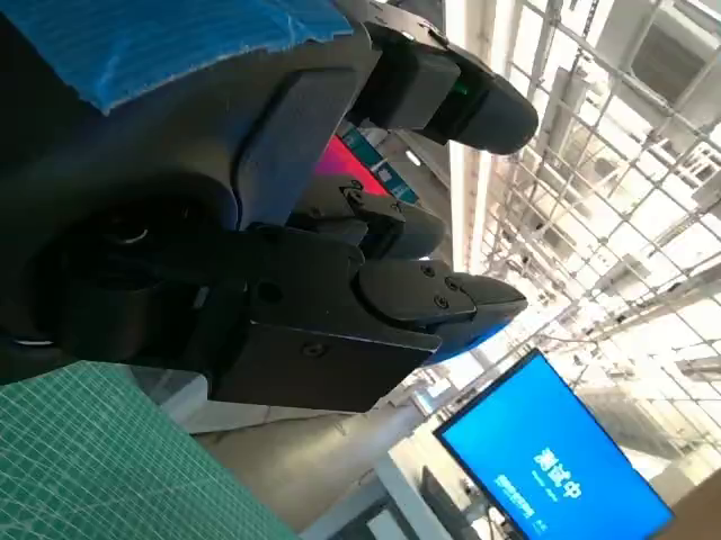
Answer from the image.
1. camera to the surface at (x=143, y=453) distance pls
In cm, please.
Roughly 38.3 centimeters from the viewpoint.
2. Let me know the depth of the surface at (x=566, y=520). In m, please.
Depth: 1.037 meters.
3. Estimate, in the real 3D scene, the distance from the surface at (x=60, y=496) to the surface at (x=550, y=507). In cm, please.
That's roughly 108.3 centimeters.
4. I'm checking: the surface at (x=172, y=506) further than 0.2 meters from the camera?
yes
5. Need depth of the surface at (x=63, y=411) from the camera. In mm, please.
Depth: 335 millimeters.
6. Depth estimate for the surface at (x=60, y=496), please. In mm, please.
Looks like 285 millimeters.
